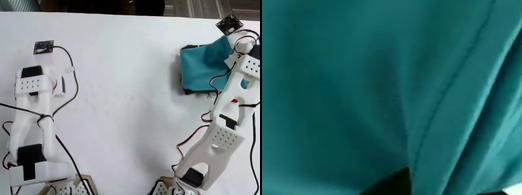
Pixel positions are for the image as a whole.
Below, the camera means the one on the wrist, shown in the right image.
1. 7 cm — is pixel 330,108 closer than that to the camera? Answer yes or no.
no
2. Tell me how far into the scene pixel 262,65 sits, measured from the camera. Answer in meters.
0.145 m
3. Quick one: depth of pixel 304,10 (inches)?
5.8 in
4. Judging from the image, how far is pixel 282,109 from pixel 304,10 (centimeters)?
3.5 cm
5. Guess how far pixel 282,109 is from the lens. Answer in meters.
0.146 m
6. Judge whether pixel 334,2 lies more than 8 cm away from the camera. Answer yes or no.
yes
